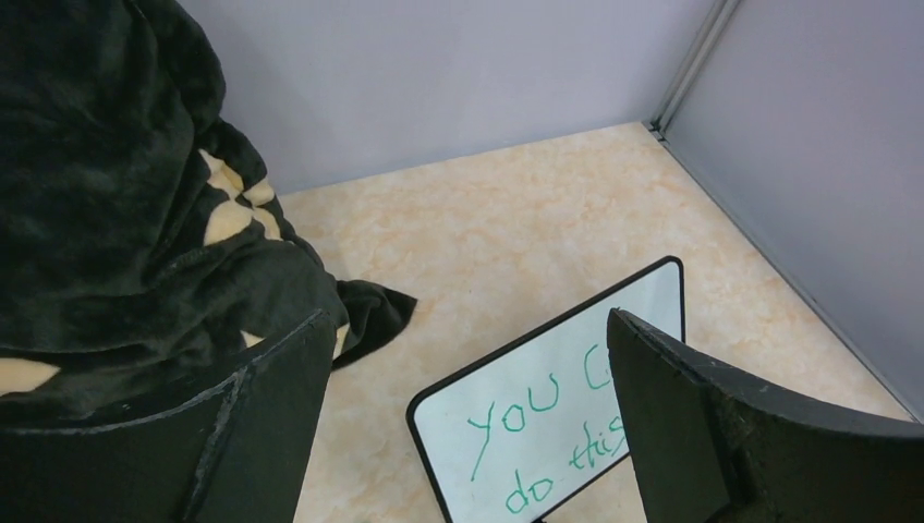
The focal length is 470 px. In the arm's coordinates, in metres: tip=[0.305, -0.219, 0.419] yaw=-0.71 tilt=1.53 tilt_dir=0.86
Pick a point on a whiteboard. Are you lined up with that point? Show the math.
Whiteboard: at (514, 424)
Where the gripper would land if lowered vertically: below the image
Error right in the image ~ 0.071 m
Error up in the image ~ 0.062 m
Image right, in the arm's axes = (cos(yaw), sin(yaw)) = (cos(-0.71), sin(-0.71)) = (0.758, -0.652)
Image up, in the arm's axes = (-sin(yaw), cos(yaw)) = (0.652, 0.758)
Move = error right * image right + error up * image up = 0.071 * (0.758, -0.652) + 0.062 * (0.652, 0.758) = (0.094, 0.001) m
New position = tip + move = (0.305, -0.219) + (0.094, 0.001) = (0.399, -0.218) m
Distance to move = sqrt(0.094**2 + 0.001**2) = 0.094 m
Lined up (within 0.02 m)? 0.094 >= 0.02, so no
